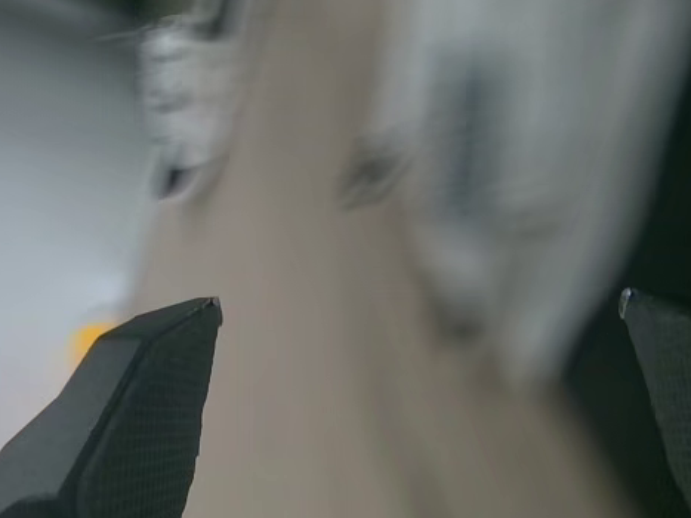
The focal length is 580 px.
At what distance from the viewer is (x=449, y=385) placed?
0.168m

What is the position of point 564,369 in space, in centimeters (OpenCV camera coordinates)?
(5.3, 2.6, 13.6)

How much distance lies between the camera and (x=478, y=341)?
162 millimetres

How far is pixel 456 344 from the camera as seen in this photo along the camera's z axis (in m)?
0.170

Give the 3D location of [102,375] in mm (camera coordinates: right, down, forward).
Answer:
(-28, 14, 69)

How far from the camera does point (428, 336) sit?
18.3cm

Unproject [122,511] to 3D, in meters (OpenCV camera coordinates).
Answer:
(-0.024, 0.028, 0.063)

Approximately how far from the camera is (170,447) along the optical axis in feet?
0.254

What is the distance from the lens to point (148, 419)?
71mm

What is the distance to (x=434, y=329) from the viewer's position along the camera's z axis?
0.181 m

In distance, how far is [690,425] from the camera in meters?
0.079

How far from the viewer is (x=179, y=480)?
0.080 metres
